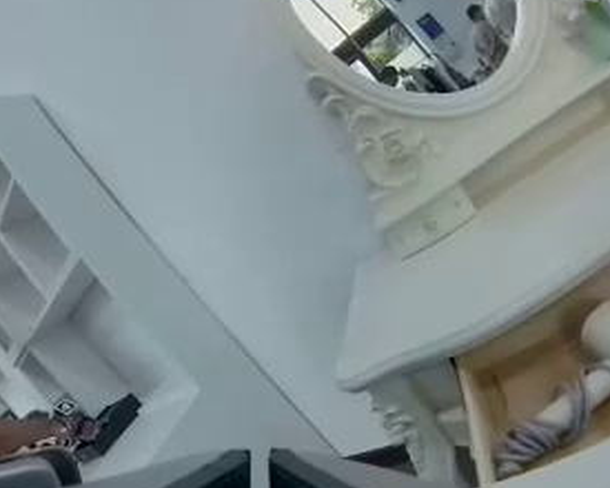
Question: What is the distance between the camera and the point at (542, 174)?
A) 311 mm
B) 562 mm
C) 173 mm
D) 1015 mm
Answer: B) 562 mm

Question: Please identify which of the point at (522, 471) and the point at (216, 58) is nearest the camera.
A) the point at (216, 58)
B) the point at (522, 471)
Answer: B) the point at (522, 471)

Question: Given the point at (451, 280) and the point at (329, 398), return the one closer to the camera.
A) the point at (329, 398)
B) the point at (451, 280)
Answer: B) the point at (451, 280)

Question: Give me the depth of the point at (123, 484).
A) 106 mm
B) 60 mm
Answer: B) 60 mm

